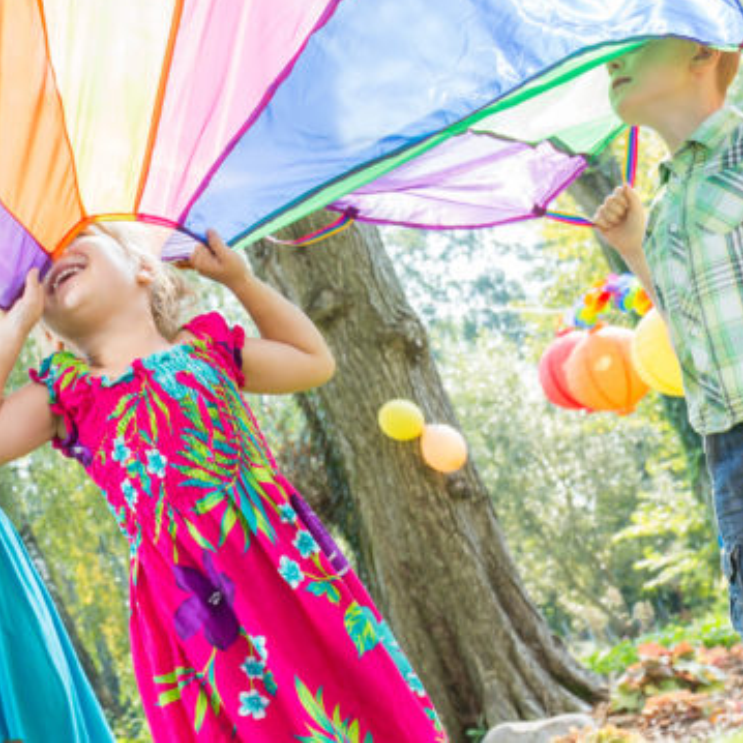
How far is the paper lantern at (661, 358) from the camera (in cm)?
595.7
